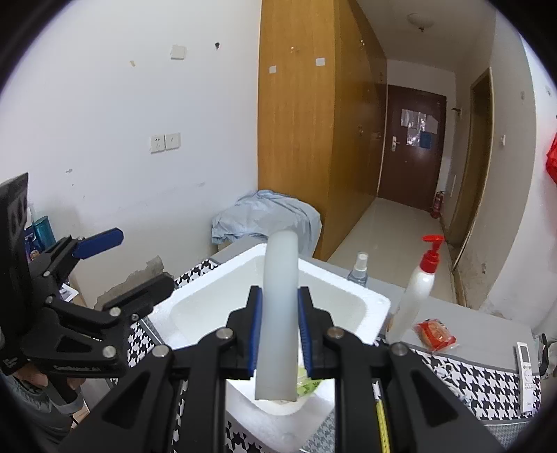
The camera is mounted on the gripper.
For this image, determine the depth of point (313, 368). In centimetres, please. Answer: Approx. 6.6 centimetres.
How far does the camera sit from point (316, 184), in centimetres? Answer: Approx. 138.5 centimetres.
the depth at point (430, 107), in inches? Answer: Approx. 89.3 inches.
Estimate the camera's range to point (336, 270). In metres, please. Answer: Approx. 0.494 metres.
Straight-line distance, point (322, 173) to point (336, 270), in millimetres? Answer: Approx. 980 millimetres.
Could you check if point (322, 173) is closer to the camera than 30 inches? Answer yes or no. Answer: No.
